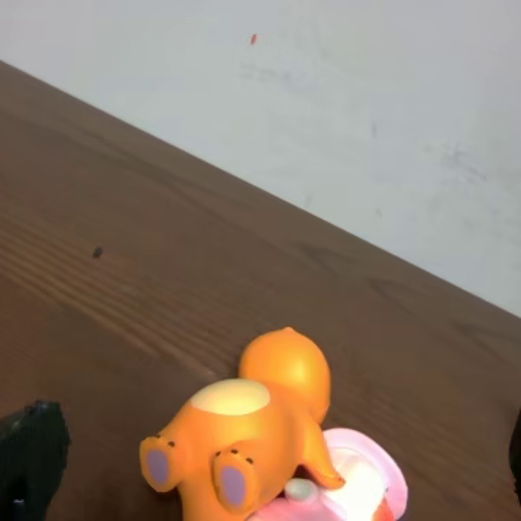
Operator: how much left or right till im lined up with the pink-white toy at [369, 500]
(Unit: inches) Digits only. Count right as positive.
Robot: 1.8
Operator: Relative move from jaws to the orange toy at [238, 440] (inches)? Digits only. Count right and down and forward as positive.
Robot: -0.8, 3.7, 3.3
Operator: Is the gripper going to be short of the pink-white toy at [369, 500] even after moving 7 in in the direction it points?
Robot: Nope
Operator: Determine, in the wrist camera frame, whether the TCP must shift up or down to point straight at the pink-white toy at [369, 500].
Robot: down
